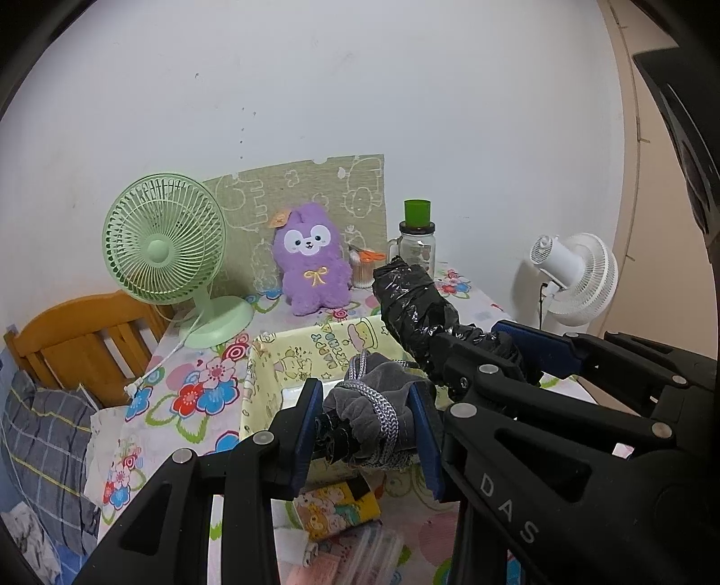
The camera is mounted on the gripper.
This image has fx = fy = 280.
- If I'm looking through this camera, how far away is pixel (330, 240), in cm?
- Estimated at 52.7 centimetres.
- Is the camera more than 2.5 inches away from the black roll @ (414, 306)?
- Yes
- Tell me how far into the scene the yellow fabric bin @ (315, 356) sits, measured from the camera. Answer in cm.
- Roughly 33.6 centimetres from the viewpoint.
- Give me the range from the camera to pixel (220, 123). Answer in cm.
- 41.2 centimetres.
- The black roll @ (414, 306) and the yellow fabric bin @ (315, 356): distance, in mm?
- It comes to 216 millimetres.
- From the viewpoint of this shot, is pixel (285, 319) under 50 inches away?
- Yes
